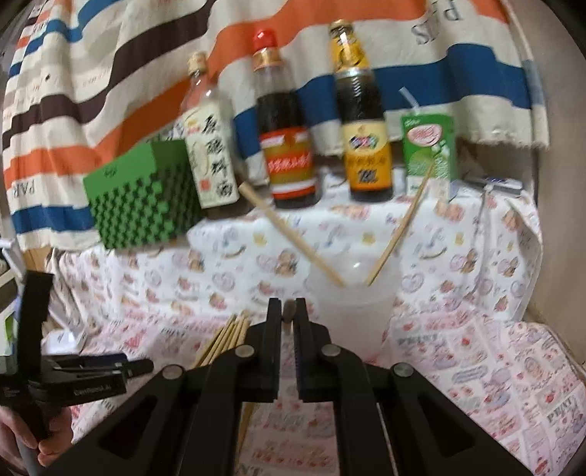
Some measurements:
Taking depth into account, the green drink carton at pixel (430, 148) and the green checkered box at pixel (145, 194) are 36.1 centimetres apart.
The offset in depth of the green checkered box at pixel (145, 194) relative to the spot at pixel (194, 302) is -8.9 centimetres.
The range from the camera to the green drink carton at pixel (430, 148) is 23.6 centimetres.
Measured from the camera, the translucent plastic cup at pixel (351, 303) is 19.4 centimetres away.
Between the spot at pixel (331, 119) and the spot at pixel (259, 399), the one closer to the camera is the spot at pixel (259, 399).
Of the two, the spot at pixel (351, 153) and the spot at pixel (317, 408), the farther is the spot at pixel (351, 153).
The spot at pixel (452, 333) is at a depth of 22.5 centimetres.
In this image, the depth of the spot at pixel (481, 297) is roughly 26.4 centimetres.
